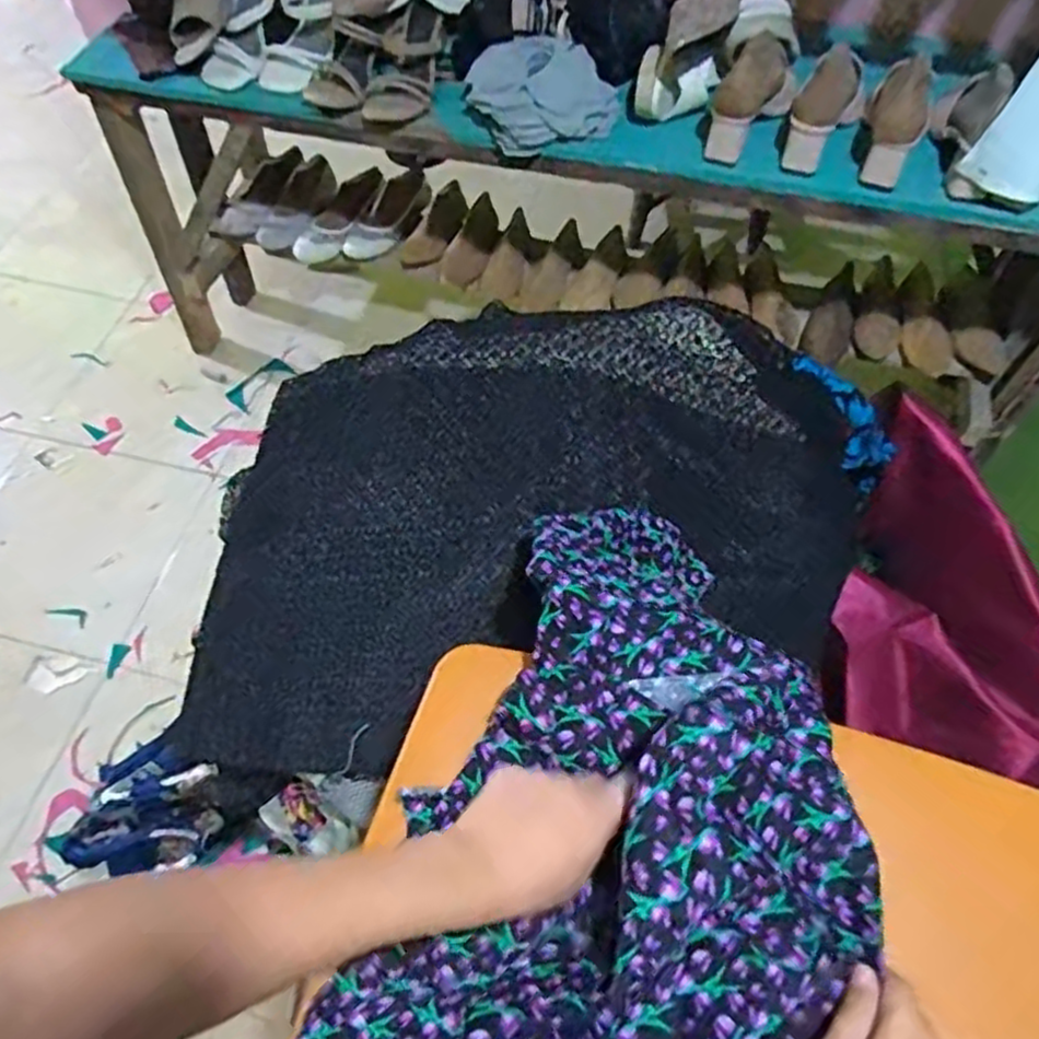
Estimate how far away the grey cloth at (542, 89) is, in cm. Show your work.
Endpoints: (464, 100), (621, 101)
Physical span ~ 21.4 cm
Span in pixels = sqrt((621 - 464)**2 + (101 - 100)**2) = 157 px
Focal length ~ 770 px
Depth = focal length * physical span / span in pixels = 770 * 21.4 / 157 = 105.0 cm
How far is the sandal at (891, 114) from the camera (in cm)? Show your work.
Endpoints: (905, 59), (890, 190)
Physical span ~ 16.9 cm
Span in pixels = sqrt((905 - 890)**2 + (190 - 59)**2) = 132 px
Depth = focal length * physical span / span in pixels = 770 * 16.9 / 132 = 98.6 cm
